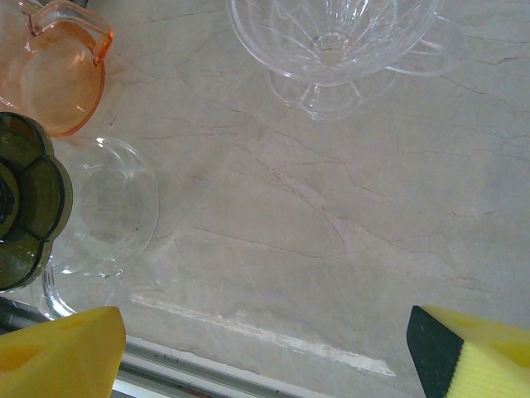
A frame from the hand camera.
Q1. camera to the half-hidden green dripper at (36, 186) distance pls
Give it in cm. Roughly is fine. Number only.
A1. 16

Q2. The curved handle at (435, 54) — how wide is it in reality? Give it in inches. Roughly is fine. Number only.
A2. 1

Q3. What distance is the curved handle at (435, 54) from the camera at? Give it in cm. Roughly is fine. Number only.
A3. 22

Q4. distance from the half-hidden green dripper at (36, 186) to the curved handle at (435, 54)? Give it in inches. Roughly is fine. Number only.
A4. 10

